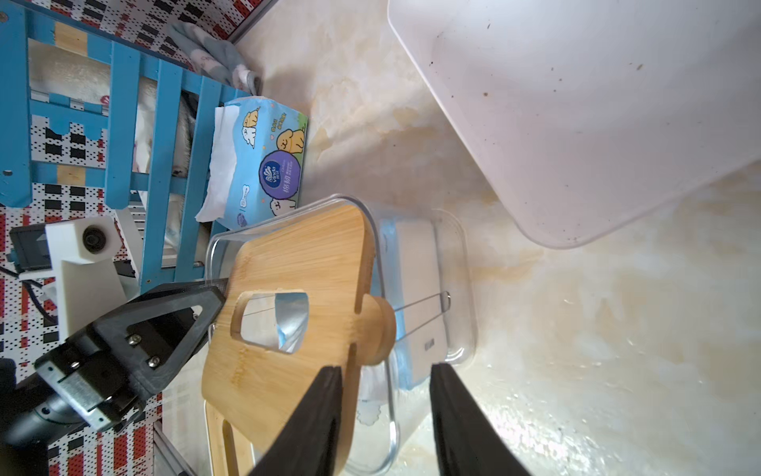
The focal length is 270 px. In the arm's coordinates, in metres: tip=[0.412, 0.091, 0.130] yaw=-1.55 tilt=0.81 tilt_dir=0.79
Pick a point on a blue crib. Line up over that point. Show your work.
Blue crib: at (173, 80)
Spot straight below the gripper: (483, 322)
Error right in the image: about -0.311 m
Error up in the image: about 0.233 m
Image right, in the arm's axes = (cos(yaw), sin(yaw)) = (cos(-1.55), sin(-1.55)) = (0.021, -1.000)
Image up, in the arm's axes = (-sin(yaw), cos(yaw)) = (1.000, 0.021)
Move = error right * image right + error up * image up = -0.311 * (0.021, -1.000) + 0.233 * (1.000, 0.021) = (0.226, 0.316) m
Target = tip + move = (0.412, 0.091) + (0.226, 0.316) = (0.638, 0.407) m
Distance to move = sqrt(0.226^2 + 0.316^2) = 0.388 m
Lined up already (within 0.02 m)? 0.388 >= 0.02, so no
